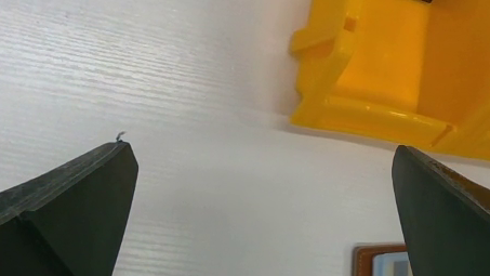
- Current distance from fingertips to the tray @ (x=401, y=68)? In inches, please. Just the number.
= 8.8
